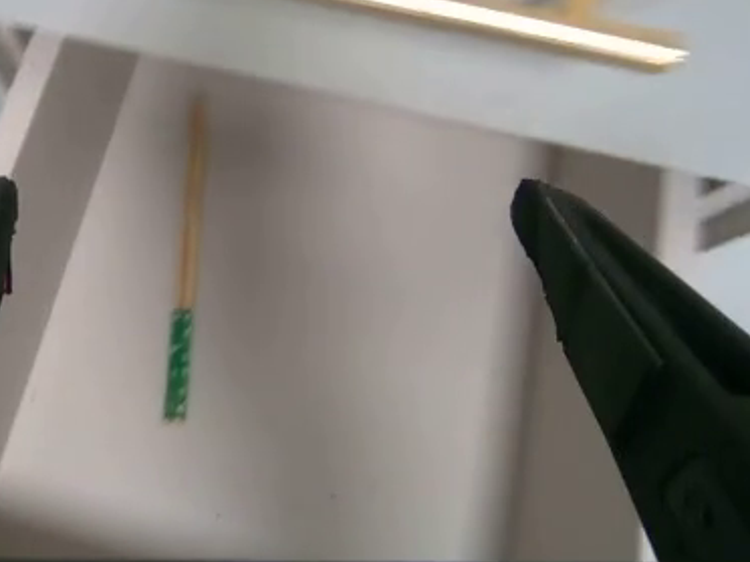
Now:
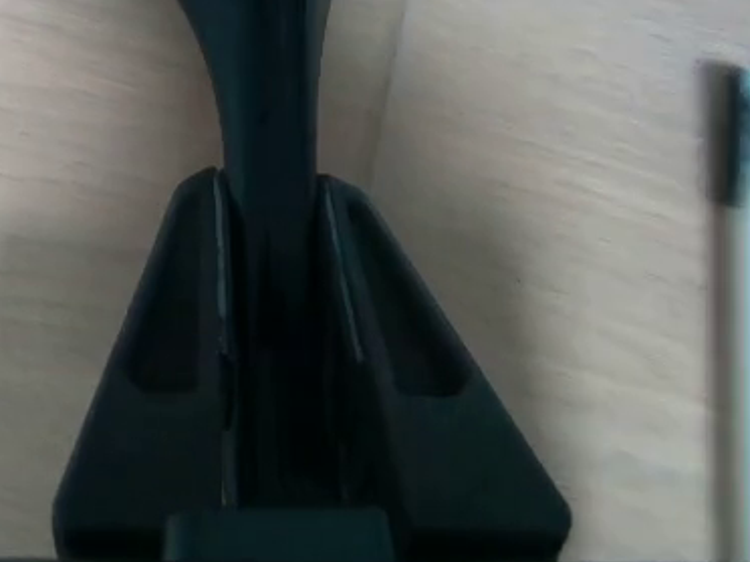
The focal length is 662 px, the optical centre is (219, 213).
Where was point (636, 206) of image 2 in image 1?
out of view
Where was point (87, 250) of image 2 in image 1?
out of view
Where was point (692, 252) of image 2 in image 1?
out of view
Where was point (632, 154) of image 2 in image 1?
out of view
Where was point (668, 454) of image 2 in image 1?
out of view
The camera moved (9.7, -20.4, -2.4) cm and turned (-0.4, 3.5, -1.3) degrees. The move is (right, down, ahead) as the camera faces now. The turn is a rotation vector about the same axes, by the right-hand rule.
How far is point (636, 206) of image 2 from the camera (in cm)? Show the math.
Same point in image 1: out of view, so can't triangulate
Depth by eye ~ 14.1 cm
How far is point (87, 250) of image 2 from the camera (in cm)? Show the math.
Same point in image 1: out of view, so can't triangulate
Depth by eye ~ 13.9 cm
